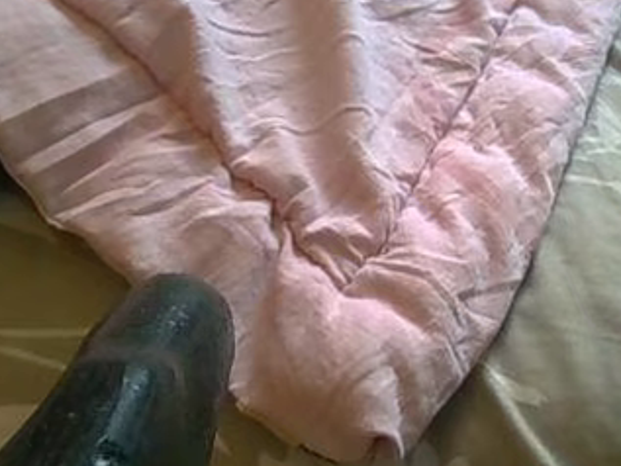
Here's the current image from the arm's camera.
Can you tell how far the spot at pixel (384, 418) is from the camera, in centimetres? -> about 22.0 centimetres
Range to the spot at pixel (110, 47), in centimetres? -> about 27.2 centimetres
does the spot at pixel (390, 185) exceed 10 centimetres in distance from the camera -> yes
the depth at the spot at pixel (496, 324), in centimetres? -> about 25.2 centimetres
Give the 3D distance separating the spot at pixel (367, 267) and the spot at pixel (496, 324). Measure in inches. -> about 1.8 inches
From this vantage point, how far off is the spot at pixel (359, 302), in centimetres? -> about 24.2 centimetres
